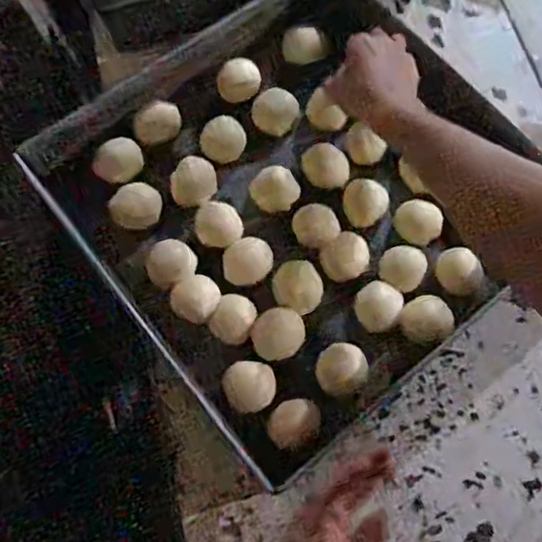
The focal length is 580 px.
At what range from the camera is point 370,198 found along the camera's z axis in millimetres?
582

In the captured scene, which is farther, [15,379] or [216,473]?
[15,379]

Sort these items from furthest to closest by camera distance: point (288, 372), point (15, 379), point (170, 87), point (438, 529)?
point (15, 379) > point (170, 87) > point (288, 372) > point (438, 529)

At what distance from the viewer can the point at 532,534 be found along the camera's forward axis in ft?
1.59

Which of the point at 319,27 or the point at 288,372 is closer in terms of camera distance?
the point at 288,372

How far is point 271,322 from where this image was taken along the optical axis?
55.6 centimetres

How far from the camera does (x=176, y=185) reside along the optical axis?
0.60 m

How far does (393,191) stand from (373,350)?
0.555ft

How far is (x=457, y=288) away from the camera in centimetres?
55.8

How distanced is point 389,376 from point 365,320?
0.06 metres

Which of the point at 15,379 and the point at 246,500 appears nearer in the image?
the point at 246,500

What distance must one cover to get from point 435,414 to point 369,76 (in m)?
0.32

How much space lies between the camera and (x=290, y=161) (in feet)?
2.05

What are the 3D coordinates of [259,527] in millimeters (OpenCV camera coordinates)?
(-8, 227, 520)

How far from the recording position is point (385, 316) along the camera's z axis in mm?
539

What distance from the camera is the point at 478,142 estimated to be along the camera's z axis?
1.363 feet

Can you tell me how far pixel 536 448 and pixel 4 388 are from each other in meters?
0.75

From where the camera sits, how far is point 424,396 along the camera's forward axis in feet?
1.76

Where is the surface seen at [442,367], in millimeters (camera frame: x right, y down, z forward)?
(166, 93, 543)

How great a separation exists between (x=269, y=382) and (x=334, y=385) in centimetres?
6.0

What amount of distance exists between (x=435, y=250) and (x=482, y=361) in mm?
118

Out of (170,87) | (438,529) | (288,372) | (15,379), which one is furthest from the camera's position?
(15,379)

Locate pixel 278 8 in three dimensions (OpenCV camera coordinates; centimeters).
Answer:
(1.0, -29.0, 64.4)
